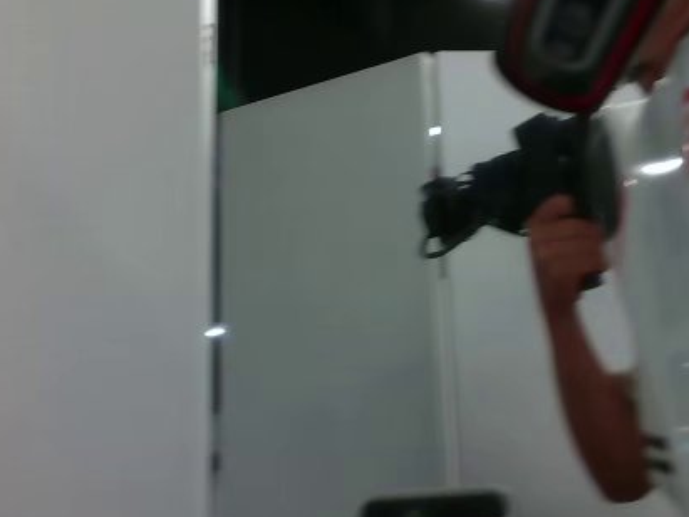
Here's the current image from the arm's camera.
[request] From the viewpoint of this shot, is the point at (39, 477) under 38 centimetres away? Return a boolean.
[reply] false
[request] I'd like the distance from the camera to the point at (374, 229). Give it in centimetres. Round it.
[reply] 150 centimetres
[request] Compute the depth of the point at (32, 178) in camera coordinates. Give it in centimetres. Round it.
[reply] 98 centimetres
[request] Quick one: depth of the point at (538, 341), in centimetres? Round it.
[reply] 139 centimetres
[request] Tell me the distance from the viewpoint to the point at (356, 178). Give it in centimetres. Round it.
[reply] 153 centimetres
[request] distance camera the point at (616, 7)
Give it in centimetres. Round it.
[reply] 34 centimetres
